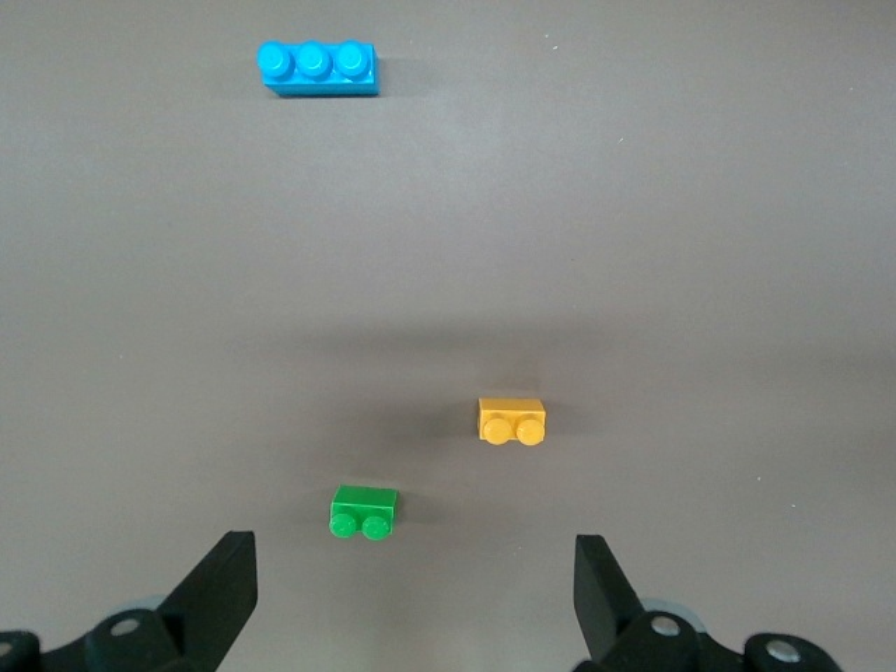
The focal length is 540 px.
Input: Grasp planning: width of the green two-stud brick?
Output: I'd say 0.063 m.
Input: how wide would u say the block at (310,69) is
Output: I'd estimate 0.046 m.
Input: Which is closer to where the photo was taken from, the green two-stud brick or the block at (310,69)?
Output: The closer one is the block.
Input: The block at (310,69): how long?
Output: Estimated 0.097 m.
